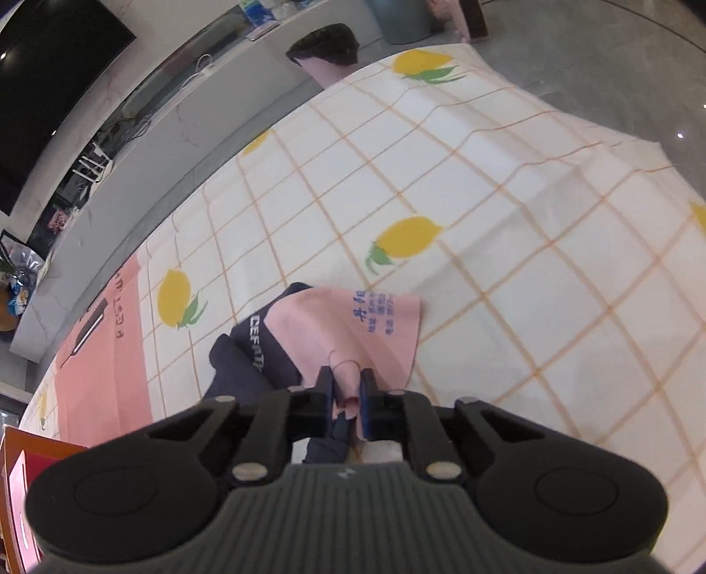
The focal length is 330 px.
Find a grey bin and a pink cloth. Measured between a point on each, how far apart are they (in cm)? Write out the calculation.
Grey bin: pixel (405, 20), depth ≈ 96.2 cm
Pink cloth: pixel (347, 331), depth ≈ 15.6 cm
Gap in the image plane ≈ 114.4 cm
Depth gap = 96.2 - 15.6 = 80.6 cm
Straight-line distance = √(gap in the image plane² + depth gap²) = √(114.4² + 80.6²) = 139.9 cm
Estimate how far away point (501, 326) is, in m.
0.15
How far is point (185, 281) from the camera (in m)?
0.28
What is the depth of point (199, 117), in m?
1.16
